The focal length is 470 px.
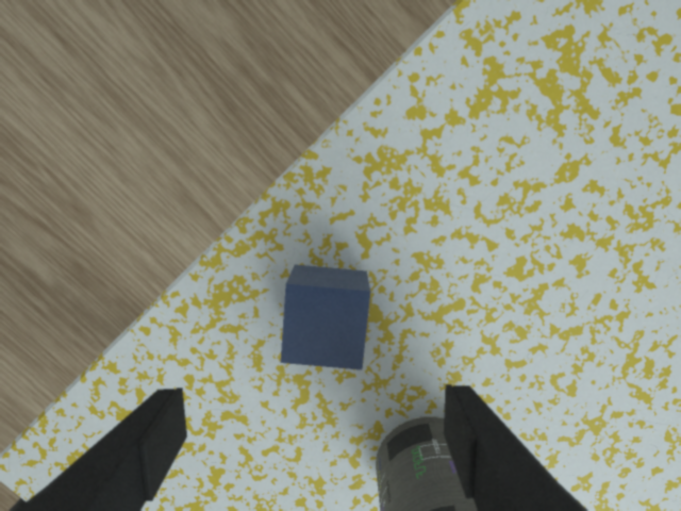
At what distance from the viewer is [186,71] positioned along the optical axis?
0.867 m

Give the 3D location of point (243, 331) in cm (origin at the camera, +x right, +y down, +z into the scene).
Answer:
(-4.8, 3.7, 23.1)

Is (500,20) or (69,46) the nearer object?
(500,20)

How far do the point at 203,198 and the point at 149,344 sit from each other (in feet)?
2.364

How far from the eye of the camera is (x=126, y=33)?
2.804 ft

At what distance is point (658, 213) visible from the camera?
8.55 inches

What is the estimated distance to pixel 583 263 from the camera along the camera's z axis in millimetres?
222

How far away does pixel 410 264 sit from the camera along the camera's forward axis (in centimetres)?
22.3

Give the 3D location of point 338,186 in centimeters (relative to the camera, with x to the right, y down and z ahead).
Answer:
(-0.1, -3.1, 21.6)

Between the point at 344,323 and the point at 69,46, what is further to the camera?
the point at 69,46

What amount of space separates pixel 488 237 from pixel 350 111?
0.283ft

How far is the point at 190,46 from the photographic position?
85.8 centimetres

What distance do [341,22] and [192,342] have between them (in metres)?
0.773

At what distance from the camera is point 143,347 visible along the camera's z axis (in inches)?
9.16

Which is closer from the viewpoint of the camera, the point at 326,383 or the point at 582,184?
the point at 582,184

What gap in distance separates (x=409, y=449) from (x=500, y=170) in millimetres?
133

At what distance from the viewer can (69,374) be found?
3.260 ft

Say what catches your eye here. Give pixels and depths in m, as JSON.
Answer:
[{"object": "cube", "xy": [326, 317], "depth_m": 0.193}]
